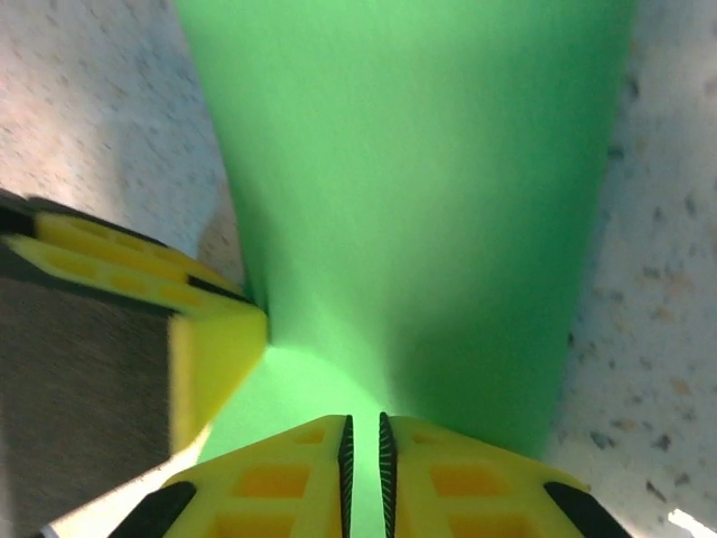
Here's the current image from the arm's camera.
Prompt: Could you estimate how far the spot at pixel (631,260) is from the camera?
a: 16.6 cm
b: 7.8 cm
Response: b

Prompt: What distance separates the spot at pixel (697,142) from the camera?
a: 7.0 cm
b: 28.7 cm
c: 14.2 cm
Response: a

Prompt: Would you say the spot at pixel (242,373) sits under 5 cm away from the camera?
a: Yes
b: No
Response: b

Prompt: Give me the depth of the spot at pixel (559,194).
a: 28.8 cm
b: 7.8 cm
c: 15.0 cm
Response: b

